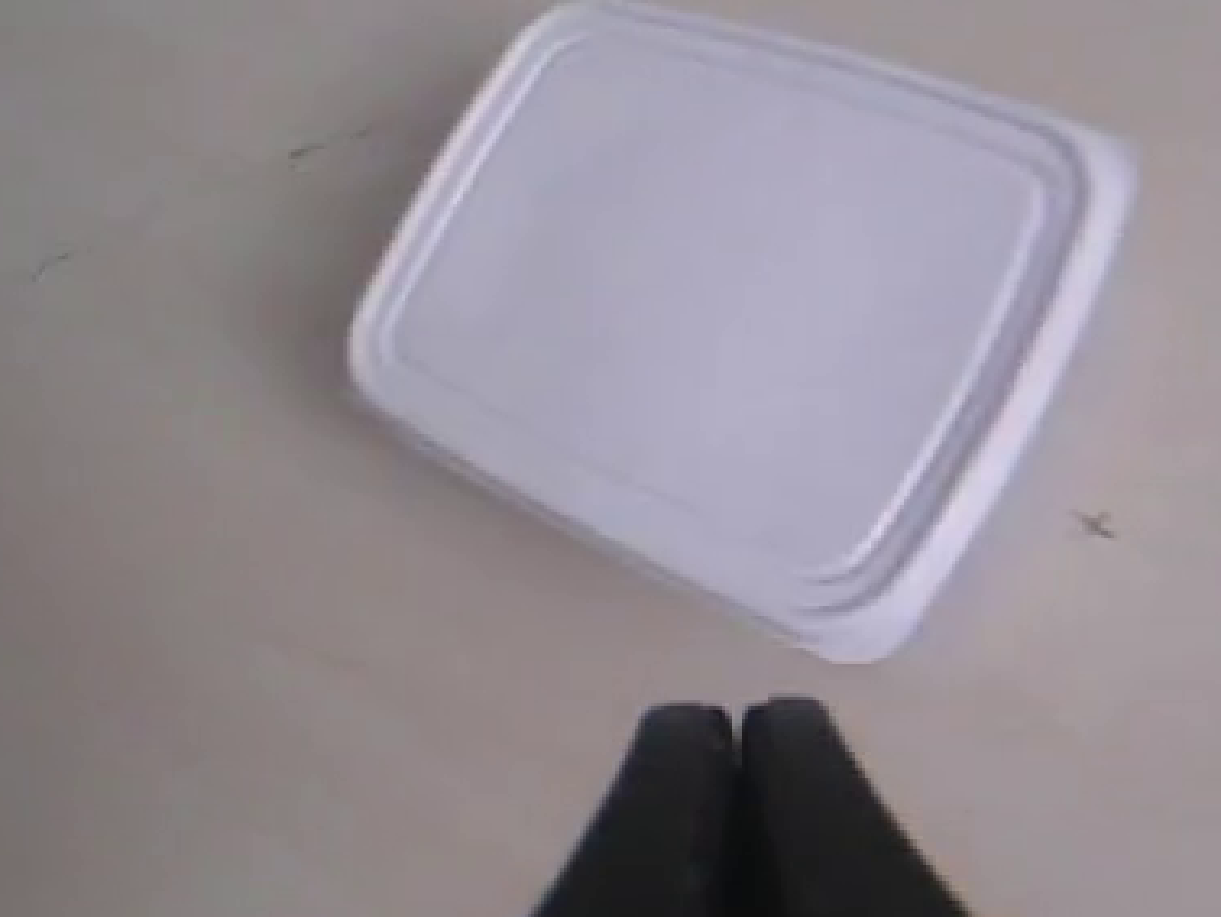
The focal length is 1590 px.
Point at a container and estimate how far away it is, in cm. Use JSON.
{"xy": [730, 315], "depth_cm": 37.3}
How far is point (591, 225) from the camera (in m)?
0.40
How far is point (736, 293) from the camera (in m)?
0.37
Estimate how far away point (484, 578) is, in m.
0.46
